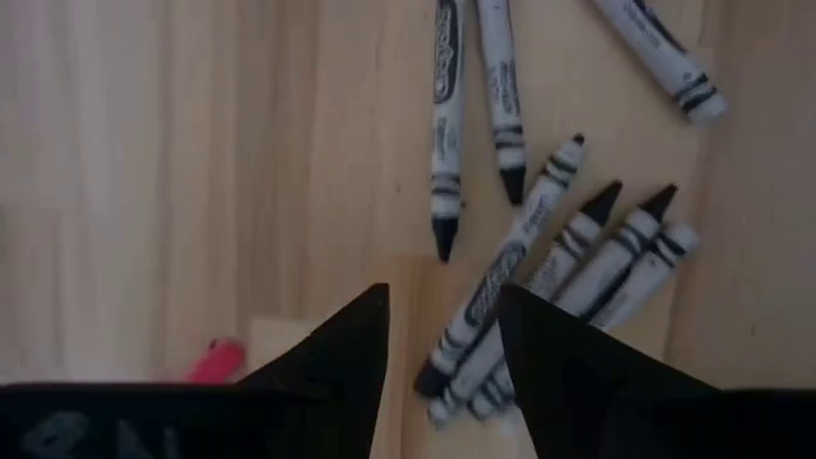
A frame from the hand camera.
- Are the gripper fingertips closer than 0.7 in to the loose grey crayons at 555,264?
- no
